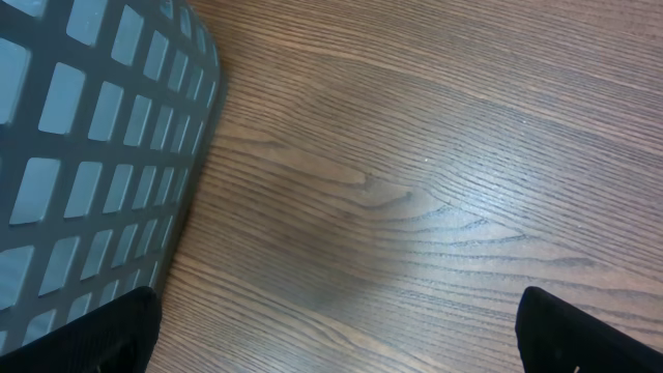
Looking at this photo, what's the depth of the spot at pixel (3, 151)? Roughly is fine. 11 cm
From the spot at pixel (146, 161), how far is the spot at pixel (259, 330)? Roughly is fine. 17 cm
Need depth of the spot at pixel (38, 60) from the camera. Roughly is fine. 11 cm
